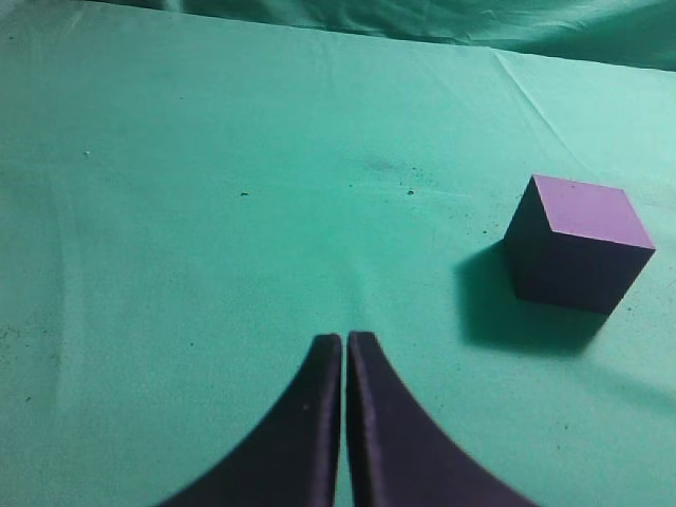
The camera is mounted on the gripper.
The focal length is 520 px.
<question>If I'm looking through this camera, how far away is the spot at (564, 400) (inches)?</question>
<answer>11.2 in.</answer>
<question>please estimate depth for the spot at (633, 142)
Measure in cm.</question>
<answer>53.8 cm.</answer>
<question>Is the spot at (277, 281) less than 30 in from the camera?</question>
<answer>Yes.</answer>
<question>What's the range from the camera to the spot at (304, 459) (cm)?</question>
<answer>7.0 cm.</answer>
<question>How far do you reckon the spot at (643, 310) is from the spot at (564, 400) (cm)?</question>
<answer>11.0 cm.</answer>
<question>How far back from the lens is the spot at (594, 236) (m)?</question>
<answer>0.308 m.</answer>
